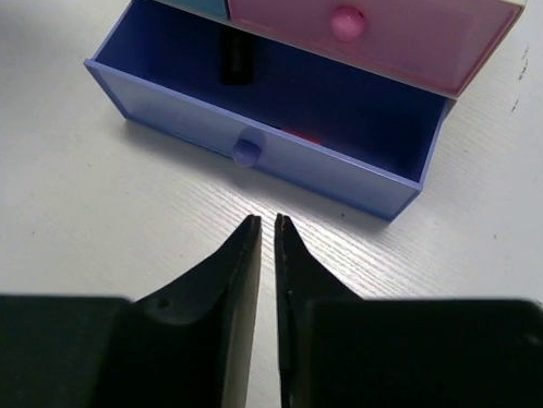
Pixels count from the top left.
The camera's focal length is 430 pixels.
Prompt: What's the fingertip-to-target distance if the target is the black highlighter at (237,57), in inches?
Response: around 8.7 in

